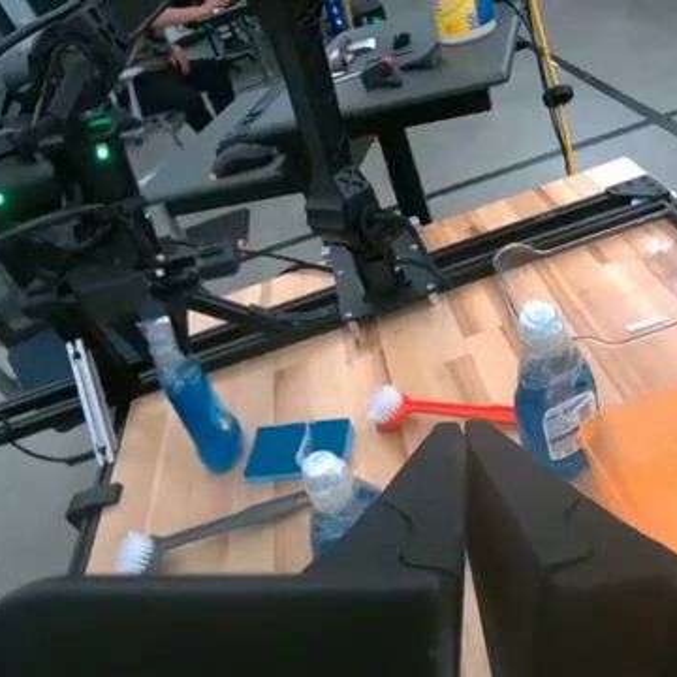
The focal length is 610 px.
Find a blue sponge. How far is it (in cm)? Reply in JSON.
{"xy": [271, 467], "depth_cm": 61.3}
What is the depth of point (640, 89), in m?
3.21
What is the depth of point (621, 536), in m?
0.07
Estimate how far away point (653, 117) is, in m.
2.93
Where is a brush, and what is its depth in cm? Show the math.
Location: (141, 548)
Edges: (120, 557), (286, 516)
Size in the image = sqrt((286 - 120)^2 + (557 - 516)^2) = 171 px
Actual size ≈ 15.0 cm
Depth = focal length * actual size / size in the image = 610 * 15.0 / 171 = 53.5 cm
